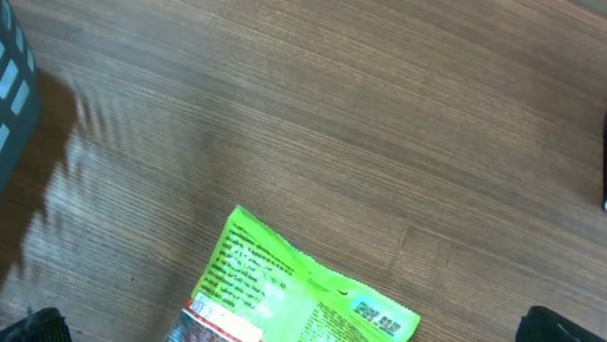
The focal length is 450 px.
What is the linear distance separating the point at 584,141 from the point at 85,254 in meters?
0.41

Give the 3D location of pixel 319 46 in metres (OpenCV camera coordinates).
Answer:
(0.013, -0.106, 0.383)

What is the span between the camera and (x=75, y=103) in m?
0.33

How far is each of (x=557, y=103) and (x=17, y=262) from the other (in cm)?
44.9

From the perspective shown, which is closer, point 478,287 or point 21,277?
point 21,277

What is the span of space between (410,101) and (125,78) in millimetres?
231

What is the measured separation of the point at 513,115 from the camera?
39.3 centimetres

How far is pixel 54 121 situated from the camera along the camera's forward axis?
326 millimetres

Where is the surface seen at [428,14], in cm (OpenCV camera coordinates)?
(11.5, -14.3, 41.4)

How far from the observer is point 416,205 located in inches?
13.85

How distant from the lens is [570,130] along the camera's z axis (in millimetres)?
398

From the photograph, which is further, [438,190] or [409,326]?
[438,190]

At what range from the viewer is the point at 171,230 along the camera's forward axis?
0.32 m

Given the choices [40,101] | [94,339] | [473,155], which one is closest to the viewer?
[94,339]

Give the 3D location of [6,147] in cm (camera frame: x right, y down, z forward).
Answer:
(-18.7, -1.5, 27.7)

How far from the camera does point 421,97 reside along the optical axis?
384mm

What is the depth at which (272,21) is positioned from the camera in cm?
38.4

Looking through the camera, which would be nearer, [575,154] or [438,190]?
[438,190]

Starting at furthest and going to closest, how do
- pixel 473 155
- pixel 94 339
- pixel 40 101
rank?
pixel 473 155 → pixel 40 101 → pixel 94 339

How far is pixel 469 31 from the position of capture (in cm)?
41.5

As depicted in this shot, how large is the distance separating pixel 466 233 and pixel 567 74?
193mm

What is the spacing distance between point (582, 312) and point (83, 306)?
0.36 meters

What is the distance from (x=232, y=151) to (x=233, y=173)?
1.8 cm
